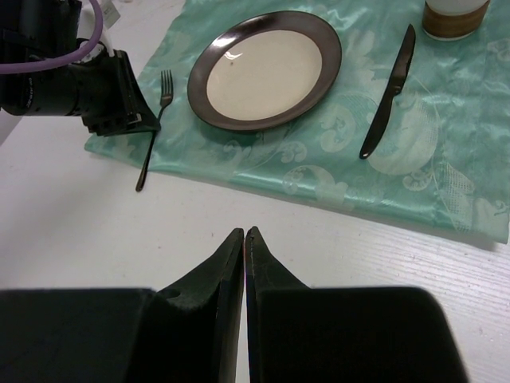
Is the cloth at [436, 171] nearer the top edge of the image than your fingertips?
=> yes
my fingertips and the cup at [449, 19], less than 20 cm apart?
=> no
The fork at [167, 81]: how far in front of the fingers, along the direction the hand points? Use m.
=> 0.397 m
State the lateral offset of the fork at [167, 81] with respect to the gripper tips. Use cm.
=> 14.0 cm left
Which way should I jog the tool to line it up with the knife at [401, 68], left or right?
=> right
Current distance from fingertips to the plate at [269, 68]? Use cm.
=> 37.0 cm
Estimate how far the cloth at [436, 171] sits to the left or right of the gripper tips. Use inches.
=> 7.5 in right
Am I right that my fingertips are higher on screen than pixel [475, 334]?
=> yes
